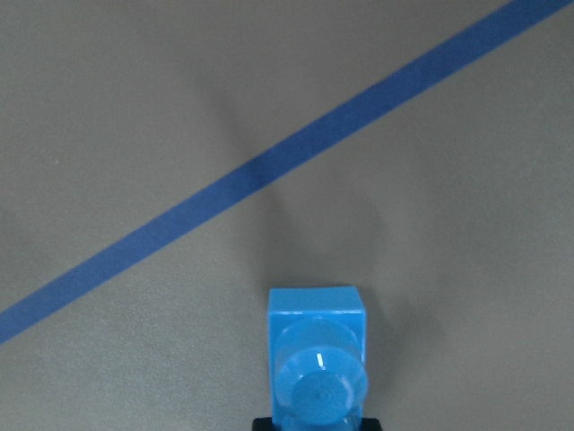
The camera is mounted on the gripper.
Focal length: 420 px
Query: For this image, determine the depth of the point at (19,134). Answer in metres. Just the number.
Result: 0.133
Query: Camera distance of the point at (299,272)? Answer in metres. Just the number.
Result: 0.149
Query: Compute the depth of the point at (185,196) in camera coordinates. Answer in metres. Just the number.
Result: 0.141
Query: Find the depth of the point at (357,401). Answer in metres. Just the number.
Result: 0.117
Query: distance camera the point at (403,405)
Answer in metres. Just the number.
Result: 0.166
